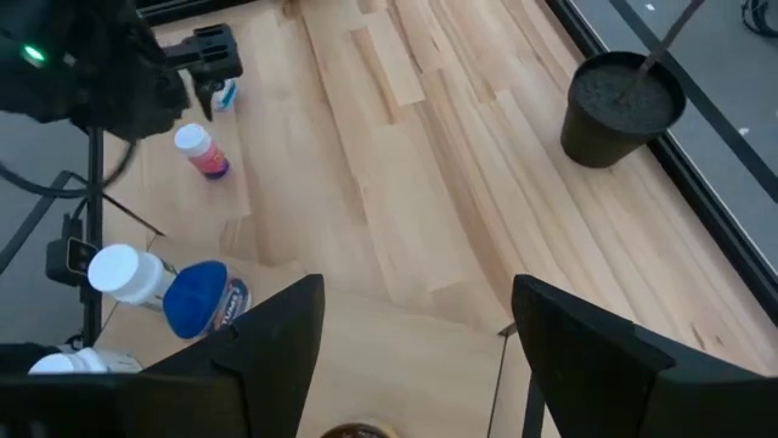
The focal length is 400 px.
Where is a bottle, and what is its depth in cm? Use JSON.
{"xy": [128, 273], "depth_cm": 33.6}
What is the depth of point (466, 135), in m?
0.543
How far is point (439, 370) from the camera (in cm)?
37.7
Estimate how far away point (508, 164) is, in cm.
52.0
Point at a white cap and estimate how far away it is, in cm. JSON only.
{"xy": [192, 139], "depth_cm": 46.8}
